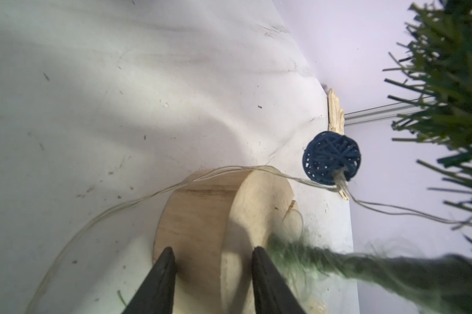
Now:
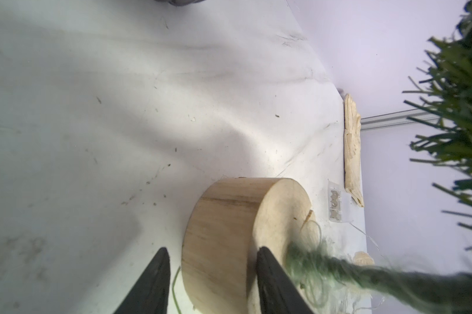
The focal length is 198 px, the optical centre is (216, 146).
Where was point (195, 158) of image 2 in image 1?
[168, 147]
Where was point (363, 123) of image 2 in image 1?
[346, 119]
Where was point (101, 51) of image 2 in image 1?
[49, 20]
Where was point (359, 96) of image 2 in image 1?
[342, 91]
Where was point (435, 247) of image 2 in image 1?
[415, 236]
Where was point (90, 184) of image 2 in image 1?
[35, 174]
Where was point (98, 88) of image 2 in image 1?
[45, 63]
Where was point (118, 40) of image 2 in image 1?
[71, 10]
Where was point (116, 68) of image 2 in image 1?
[69, 42]
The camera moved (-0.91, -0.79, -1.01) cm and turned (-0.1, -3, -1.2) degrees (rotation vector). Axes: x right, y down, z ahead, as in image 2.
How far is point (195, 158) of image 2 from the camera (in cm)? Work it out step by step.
Same point in image 1: (168, 147)
Lens distortion: small
Corrected for the turn = (168, 147) rotated by (0.1, 3, 1.2) degrees = (179, 146)
Shift in x = 179 - 195 = -16 px
Pixels from centre = 179 - 216 = -37 px
Depth = (focal length * move right - pixels from centre * move ahead) / shift = (198 * (-0.91) - (-37) * (-1.01)) / (-16) = (-180.18 - 37.37) / (-16) = -217.55 / (-16) = 13.6 cm
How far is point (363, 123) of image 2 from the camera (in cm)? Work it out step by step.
Same point in image 1: (346, 119)
Lens distortion: small
Corrected for the turn = (346, 119) rotated by (0.1, 3, 1.2) degrees = (362, 121)
Shift in y = 121 - 123 = -2 px, too small to triangulate
Depth ~ 67.4 cm
